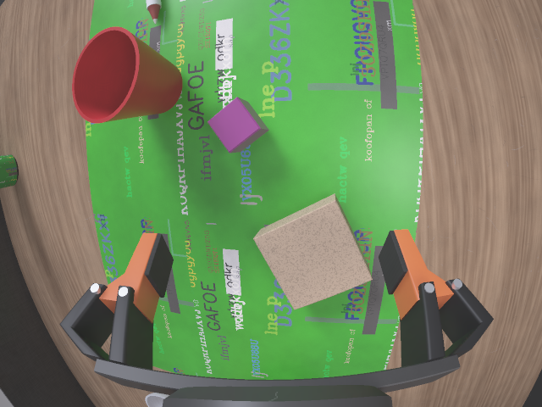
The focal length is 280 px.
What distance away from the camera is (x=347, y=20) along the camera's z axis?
19.0 centimetres

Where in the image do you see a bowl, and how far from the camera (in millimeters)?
(155, 399), 340 millimeters

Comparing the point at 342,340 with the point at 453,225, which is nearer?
the point at 453,225

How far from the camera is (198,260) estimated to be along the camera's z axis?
10.52 inches

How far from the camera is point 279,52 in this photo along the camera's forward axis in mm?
208

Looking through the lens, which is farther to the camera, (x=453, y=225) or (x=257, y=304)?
(x=257, y=304)

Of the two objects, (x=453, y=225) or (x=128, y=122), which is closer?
(x=453, y=225)

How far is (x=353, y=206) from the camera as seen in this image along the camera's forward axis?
0.224 metres

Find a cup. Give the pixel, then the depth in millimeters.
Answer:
(114, 77), 204 millimeters

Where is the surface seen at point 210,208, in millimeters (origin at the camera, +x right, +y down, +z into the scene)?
(-56, 4, 251)

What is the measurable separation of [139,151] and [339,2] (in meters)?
0.236

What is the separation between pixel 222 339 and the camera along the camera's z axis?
0.938 ft

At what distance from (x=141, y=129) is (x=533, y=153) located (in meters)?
0.389

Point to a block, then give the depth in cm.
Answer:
(237, 125), 19.8 cm

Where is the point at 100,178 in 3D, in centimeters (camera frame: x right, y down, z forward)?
(-19.6, -2.9, 27.4)

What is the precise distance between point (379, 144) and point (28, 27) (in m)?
0.545

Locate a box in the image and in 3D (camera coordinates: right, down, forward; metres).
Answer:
(313, 253), at (0.033, 0.039, 0.211)

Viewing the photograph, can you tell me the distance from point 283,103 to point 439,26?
0.159 metres

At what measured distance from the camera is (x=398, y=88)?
0.639 feet

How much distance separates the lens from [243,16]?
8.10 inches

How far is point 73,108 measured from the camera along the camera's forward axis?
26.4cm
